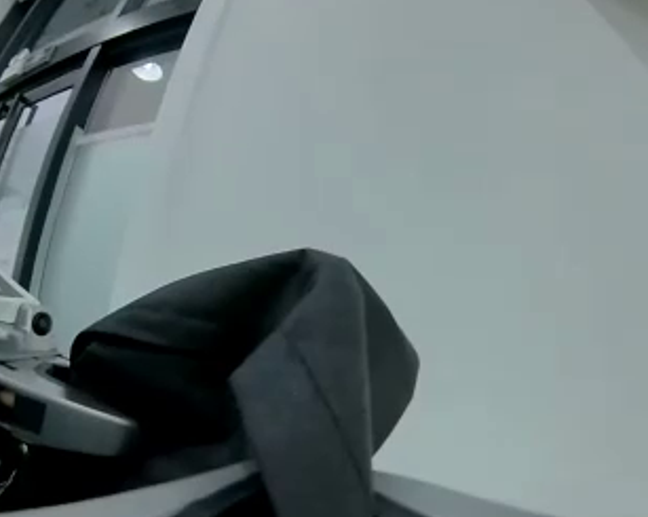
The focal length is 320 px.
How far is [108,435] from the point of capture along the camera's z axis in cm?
12.5

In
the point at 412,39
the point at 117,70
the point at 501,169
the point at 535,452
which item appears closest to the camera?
the point at 535,452

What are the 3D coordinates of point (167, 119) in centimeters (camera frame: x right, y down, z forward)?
(-40.4, -38.3, 77.1)

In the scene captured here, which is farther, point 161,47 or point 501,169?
point 161,47

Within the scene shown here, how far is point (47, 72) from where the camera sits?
4.837ft

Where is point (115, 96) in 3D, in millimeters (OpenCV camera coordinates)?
(-1042, -877, 1385)

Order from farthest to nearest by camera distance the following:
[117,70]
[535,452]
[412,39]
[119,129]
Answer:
[117,70] > [119,129] > [412,39] > [535,452]

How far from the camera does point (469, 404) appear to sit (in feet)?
1.682

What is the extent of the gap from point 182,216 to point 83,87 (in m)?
1.366

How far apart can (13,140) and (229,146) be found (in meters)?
1.951

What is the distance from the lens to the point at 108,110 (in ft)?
4.461

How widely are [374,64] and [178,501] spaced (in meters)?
0.888

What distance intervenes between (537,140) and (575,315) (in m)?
0.378

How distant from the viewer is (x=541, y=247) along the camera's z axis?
1.894ft

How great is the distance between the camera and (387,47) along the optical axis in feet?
2.488

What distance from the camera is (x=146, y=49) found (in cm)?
141.3

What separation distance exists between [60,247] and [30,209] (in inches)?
10.13

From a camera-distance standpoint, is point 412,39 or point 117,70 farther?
point 117,70

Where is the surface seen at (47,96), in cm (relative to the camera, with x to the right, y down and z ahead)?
(-164.0, -107.2, 147.0)

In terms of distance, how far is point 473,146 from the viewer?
653 millimetres

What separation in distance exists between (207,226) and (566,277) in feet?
2.448

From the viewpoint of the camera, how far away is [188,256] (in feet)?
2.189
